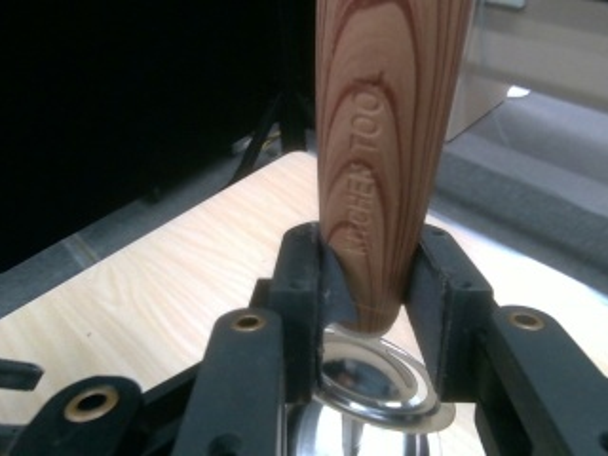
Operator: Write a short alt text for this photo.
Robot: A black gripper holds a brown wood-grained handle above a shiny metal object on a light wooden tabletop.
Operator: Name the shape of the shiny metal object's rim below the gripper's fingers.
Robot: round
Operator: What's the difference between how far point (61,99) is and how far the spot located at (390,143) is from the camera? Measure in feet.
Robot: 3.4
Operator: From this vantage point, how far off is point (173,152)? Measure in feet.
Robot: 4.8
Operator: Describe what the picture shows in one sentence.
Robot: Seen from the gripper's camera, two black fingers grasp a brown wood-grained piece with raised lettering, with a shiny round metal object beneath it and a pale wood-topped table behind.
